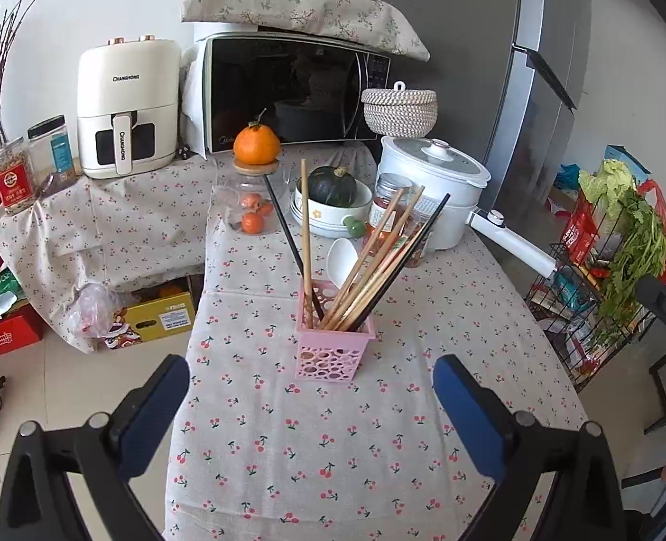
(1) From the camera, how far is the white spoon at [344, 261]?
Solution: 31.6 cm
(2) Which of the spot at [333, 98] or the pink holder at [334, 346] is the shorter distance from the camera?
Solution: the pink holder at [334, 346]
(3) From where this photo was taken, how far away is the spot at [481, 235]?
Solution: 78.1 cm
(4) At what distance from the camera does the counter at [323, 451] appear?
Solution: 26.5 cm
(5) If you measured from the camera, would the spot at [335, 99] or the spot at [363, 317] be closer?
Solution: the spot at [363, 317]
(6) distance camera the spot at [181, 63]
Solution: 46.5 cm
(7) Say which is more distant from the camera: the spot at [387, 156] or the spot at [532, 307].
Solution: the spot at [532, 307]
